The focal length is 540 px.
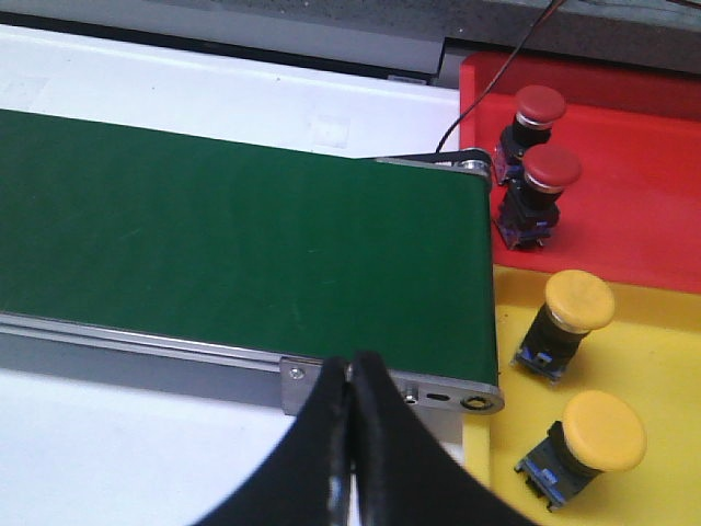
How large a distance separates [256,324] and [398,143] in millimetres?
258

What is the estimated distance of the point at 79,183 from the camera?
331mm

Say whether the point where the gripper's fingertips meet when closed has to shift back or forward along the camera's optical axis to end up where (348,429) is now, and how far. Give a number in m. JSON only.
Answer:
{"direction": "back", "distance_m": 0.031}

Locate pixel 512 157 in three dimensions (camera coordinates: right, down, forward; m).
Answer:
(0.129, -0.073, 0.422)

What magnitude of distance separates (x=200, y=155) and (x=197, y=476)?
0.637ft

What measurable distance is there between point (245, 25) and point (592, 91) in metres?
0.331

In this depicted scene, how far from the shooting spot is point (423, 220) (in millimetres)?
331

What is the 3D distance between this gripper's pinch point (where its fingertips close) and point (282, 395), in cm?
19.6

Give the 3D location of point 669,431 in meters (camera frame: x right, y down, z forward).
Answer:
(0.194, 0.108, 0.326)

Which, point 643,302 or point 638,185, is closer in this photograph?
point 643,302

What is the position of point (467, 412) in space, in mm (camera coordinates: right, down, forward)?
(62, 83, 278)

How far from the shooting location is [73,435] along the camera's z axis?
30.8 centimetres

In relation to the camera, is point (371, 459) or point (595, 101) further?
point (595, 101)

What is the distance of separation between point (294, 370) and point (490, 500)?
0.219 m

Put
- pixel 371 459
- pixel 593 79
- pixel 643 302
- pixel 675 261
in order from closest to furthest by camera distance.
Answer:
pixel 371 459
pixel 643 302
pixel 675 261
pixel 593 79

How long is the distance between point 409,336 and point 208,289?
0.110m

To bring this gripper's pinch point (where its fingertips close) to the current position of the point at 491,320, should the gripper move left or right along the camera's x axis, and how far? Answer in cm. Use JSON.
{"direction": "right", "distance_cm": 7.5}

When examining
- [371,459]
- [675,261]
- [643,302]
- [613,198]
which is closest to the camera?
[371,459]

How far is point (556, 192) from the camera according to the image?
356mm

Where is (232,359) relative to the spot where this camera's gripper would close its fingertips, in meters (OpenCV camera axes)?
(-0.061, 0.024, 0.160)

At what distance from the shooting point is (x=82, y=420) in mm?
314

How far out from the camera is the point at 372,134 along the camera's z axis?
485 millimetres

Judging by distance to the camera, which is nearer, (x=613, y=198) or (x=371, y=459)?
(x=371, y=459)

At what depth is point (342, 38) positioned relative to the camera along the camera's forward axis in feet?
1.680

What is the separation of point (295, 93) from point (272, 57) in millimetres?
58

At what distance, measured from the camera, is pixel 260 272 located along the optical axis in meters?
0.300

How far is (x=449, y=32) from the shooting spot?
0.478 m
